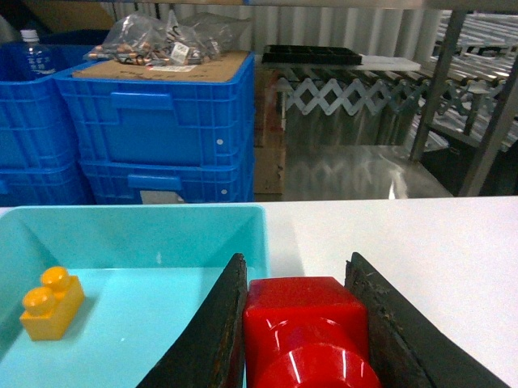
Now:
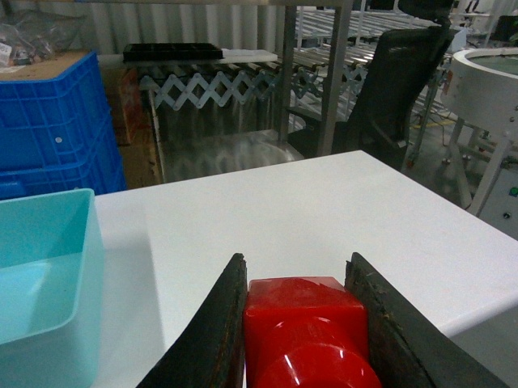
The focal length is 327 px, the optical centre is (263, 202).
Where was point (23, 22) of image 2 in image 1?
[199, 23]
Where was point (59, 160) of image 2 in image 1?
[216, 161]
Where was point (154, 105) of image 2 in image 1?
[284, 107]
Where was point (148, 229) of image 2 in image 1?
[299, 253]
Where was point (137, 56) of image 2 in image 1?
[275, 57]
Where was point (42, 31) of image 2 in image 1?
[213, 32]
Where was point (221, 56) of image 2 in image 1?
[359, 63]
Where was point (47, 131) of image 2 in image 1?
[212, 132]
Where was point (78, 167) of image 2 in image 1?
[231, 171]
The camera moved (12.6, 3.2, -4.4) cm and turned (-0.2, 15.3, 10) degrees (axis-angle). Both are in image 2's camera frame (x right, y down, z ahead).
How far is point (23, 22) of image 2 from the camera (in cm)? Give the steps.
In image 1: (199, 23)
Lens distortion: small
Without the rotation = (199, 23) rotated by (0.2, -15.3, -10) degrees = (66, 25)
Shift in x = 66 - 23 = 43 px
Pixels from centre = 66 - 263 = -197 px
Depth = (focal length * move right - pixels from centre * move ahead) / shift = (327 * 12.6 - (-197) * (-4.4)) / 43 = (4120.2 - 866.8) / 43 = 3253.4 / 43 = 75.7 cm
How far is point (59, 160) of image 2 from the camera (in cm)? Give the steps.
In image 1: (216, 161)
Lens distortion: small
Without the rotation = (216, 161) rotated by (0.2, -15.3, -10) degrees = (114, 174)
Shift in x = 114 - 59 = 55 px
Pixels from centre = 114 - 263 = -149 px
Depth = (focal length * move right - pixels from centre * move ahead) / shift = (327 * 12.6 - (-149) * (-4.4)) / 55 = (4120.2 - 655.6) / 55 = 3464.6 / 55 = 63.0 cm
